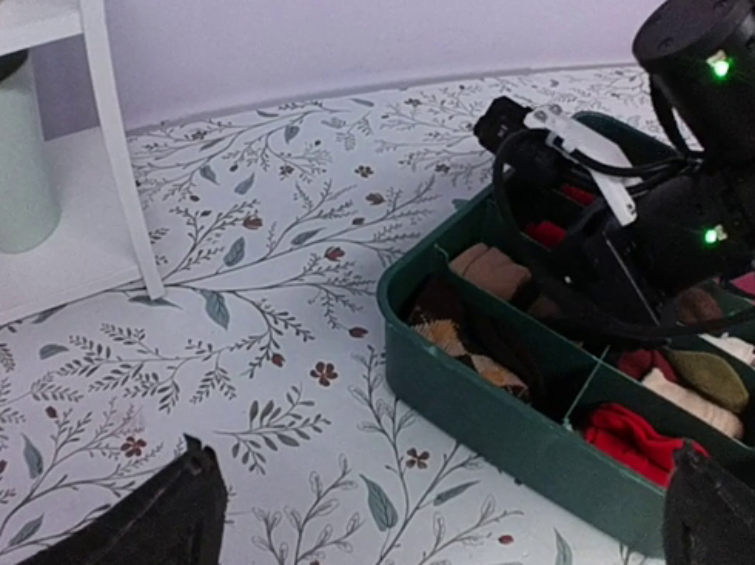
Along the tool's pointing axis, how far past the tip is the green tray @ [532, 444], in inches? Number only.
4.2
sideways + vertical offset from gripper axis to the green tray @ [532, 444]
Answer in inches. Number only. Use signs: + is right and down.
(1.7, 4.5)
